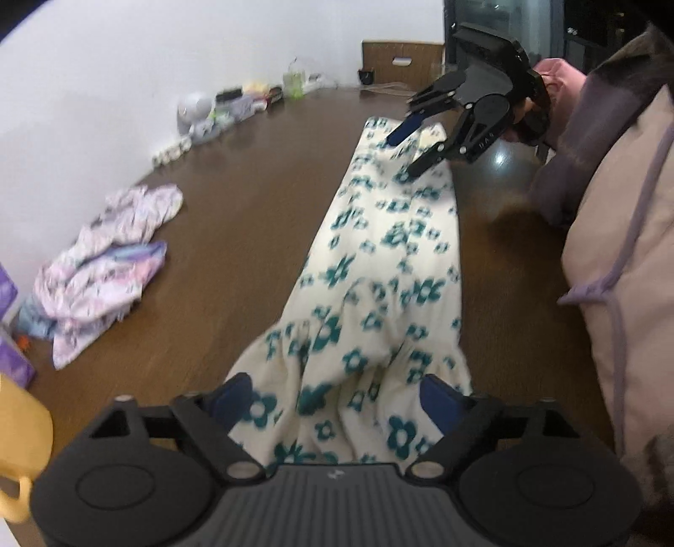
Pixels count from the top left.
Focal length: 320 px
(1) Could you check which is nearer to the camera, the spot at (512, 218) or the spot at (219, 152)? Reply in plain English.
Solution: It's the spot at (512, 218).
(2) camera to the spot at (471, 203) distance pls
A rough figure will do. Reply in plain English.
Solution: Roughly 35 centimetres from the viewpoint.
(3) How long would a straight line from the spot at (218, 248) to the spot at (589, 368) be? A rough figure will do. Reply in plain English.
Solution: That's roughly 39 centimetres.
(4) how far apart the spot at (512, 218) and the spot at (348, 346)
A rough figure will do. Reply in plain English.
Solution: That's roughly 28 centimetres.
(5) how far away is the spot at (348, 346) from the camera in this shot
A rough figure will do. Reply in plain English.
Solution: I'd estimate 17 centimetres.
